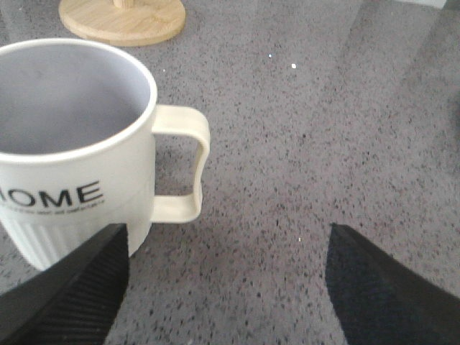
### How far does the hand need to go straight ahead to be even with the cup? Roughly is fine. Use a full sentence.
Counting only the direction the gripper points, the cup is ahead of the jaw tips by 10 cm.

### I'm aiming for the cup: left or right from here? Use a full sentence.
Relative to my fingers, the cup is on my left.

